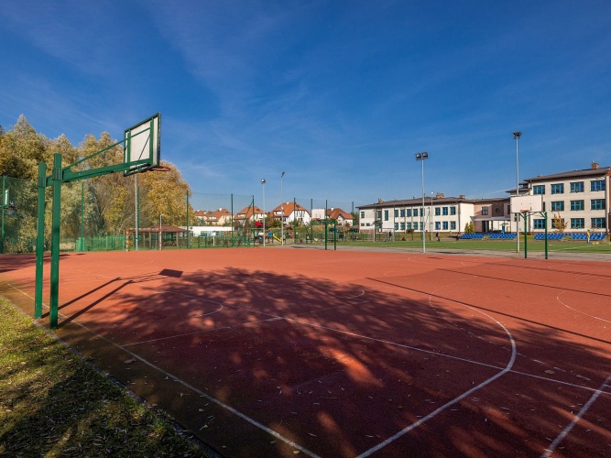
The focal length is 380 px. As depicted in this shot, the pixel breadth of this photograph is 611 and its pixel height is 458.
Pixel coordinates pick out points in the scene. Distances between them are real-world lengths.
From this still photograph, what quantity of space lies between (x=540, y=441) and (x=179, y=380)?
4173 millimetres

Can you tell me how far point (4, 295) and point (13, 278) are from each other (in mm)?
4805

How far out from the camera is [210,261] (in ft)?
85.6

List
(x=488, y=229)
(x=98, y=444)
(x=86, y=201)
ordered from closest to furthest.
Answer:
(x=98, y=444) → (x=86, y=201) → (x=488, y=229)

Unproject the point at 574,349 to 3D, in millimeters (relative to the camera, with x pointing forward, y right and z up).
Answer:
(6278, 4519, -2024)

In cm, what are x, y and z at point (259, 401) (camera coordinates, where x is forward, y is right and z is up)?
(438, -53, -202)

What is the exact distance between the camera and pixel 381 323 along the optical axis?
8116 millimetres

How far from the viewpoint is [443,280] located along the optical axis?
15.1 meters

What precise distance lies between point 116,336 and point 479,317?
7770 millimetres

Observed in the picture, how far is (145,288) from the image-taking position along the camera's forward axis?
1320cm

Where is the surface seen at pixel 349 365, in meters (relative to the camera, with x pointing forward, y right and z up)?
(5.56, 0.65, -2.03)

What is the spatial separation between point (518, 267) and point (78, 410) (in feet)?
68.9

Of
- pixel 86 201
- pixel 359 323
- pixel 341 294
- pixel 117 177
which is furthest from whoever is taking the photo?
pixel 117 177

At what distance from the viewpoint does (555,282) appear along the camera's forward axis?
14296 millimetres

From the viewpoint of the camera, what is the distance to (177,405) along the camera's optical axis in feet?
14.0

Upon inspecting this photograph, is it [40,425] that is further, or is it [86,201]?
[86,201]

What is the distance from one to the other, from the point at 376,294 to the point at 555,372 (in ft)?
22.2

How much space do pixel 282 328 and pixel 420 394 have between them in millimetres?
3696

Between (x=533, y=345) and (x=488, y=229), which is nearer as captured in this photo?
(x=533, y=345)

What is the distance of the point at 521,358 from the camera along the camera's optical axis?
19.2 feet

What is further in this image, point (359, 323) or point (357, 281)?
point (357, 281)

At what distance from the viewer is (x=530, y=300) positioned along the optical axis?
1070cm

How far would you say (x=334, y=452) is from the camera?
3379 millimetres
